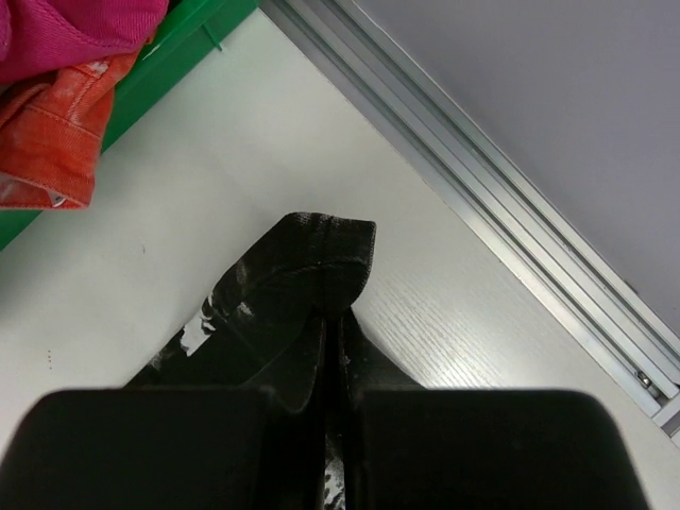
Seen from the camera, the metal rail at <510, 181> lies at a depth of 318 millimetres.
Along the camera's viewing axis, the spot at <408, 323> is 292 millimetres out.
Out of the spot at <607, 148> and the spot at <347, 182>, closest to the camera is the spot at <607, 148>.
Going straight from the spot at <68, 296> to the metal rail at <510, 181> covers 339 millimetres.
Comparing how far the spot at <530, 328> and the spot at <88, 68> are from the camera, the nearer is the spot at <88, 68>.
